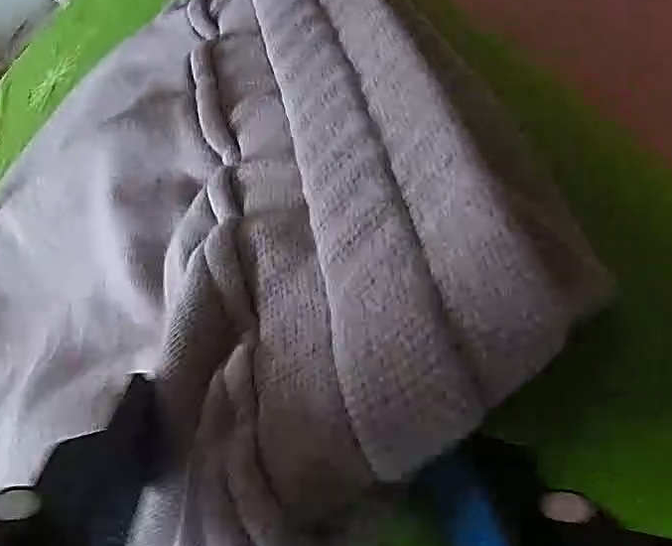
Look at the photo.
Query: Identify the one closer to the camera: the point at (669, 341) or the point at (431, 398).
Result: point at (431, 398)
Query: how far away is the point at (597, 213) from the point at (615, 357)
I need it in cm. Leave out the unit.
Result: 3.7
Query: Tell which is farther away: the point at (615, 357) or the point at (497, 274).
Result: point at (615, 357)
Query: Give the depth of the point at (391, 293) relative to the camera. I need it in cm. Leave out the unit.
Result: 10.6
Query: Which of these two is further from the camera: the point at (597, 213), the point at (1, 43)?
Result: point at (1, 43)
Query: What's the length of the vector from the point at (497, 274) to the point at (1, 43)? I need it in cm. Leave out the unit.
Result: 179.7
